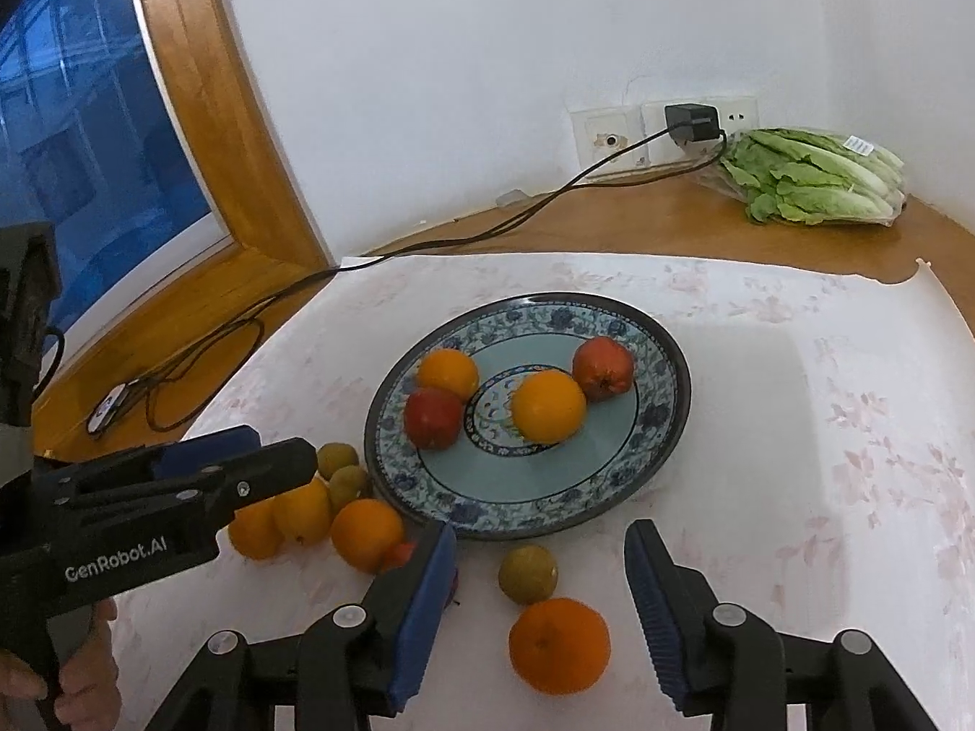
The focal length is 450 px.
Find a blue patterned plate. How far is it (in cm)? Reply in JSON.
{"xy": [658, 429], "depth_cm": 20.7}
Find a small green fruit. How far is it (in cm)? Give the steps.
Position in the image: (529, 573)
Opposite edges: (498, 585), (557, 564)
Size in the image = √((557 − 498)² + (585 − 564)²) = 63 px
Actual size ≈ 2.4 cm
Depth = focal length × actual size / size in the image = 450 × 2.4 / 63 = 17.1 cm
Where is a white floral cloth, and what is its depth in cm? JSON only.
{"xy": [867, 511], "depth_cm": 16.0}
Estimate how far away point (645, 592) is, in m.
0.10
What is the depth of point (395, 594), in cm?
8.2
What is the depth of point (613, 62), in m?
0.40
